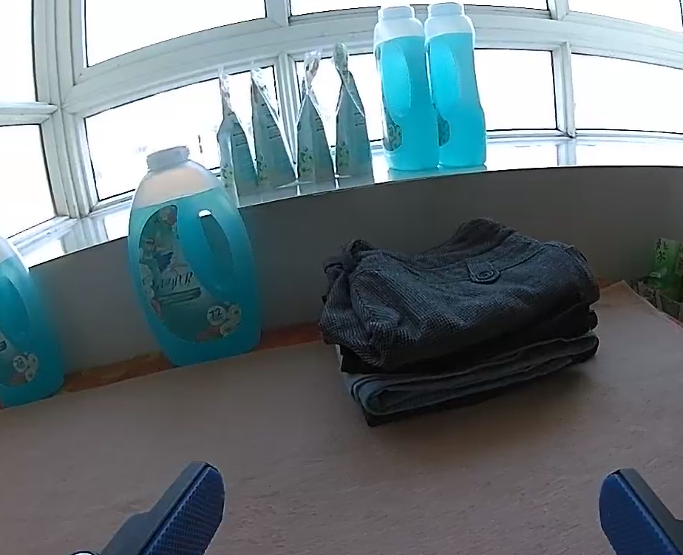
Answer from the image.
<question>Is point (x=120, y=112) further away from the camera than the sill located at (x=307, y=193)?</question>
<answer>Yes.</answer>
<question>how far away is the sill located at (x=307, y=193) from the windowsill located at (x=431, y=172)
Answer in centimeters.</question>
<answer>18cm.</answer>
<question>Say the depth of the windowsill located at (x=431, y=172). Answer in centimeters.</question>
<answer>65cm.</answer>
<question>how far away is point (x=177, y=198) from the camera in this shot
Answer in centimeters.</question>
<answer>53cm.</answer>
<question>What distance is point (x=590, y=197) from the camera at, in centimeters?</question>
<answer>64cm.</answer>
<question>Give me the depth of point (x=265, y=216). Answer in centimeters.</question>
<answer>62cm.</answer>
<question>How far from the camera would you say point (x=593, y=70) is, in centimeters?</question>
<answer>133cm.</answer>
